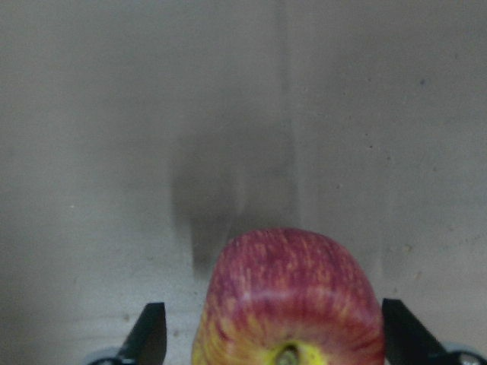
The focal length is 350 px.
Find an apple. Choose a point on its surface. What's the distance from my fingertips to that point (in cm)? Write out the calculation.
Where the fingertips would meet: at (271, 310), depth ≈ 16.0 cm
Apple: at (291, 300), depth ≈ 10.5 cm
Forward = object depth - fingertip depth = 10.5 - 16.0 = -5.5 cm
Right of the fingertips ≈ 0.2 cm
Down from the fingertips ≈ -2.3 cm
Straight-line distance = √(forward² + right² + down²) = √((-5.5)² + 0.2² + (-2.3)²) = 6.0 cm
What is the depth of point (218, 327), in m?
0.11
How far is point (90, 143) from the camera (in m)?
0.16
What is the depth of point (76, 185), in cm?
16.3
